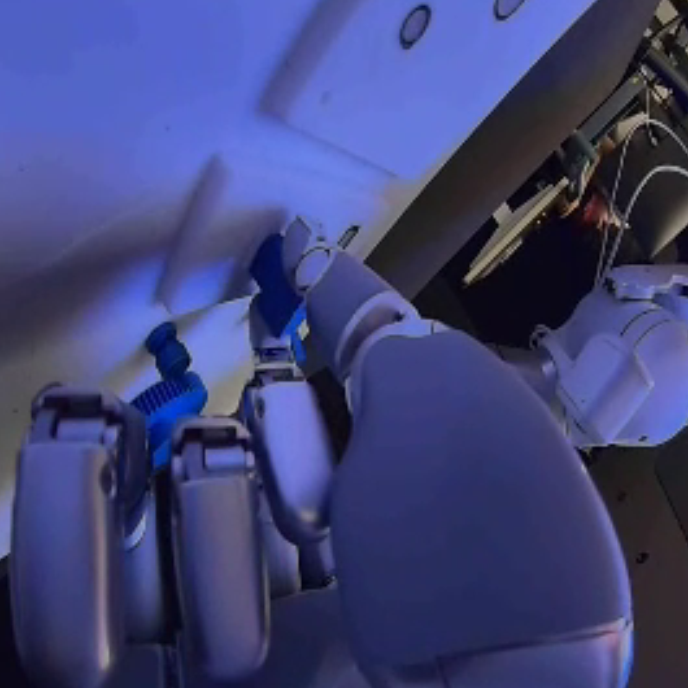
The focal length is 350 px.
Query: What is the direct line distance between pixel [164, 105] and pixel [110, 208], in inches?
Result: 0.9 in.
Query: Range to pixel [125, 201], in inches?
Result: 3.0 in.
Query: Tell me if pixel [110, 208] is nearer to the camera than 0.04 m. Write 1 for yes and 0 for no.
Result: 0
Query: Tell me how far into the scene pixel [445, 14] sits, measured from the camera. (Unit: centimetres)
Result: 9.0 cm.
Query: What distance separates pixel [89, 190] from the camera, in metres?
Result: 0.065 m.
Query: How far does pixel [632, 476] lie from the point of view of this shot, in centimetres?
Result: 198.0 cm.
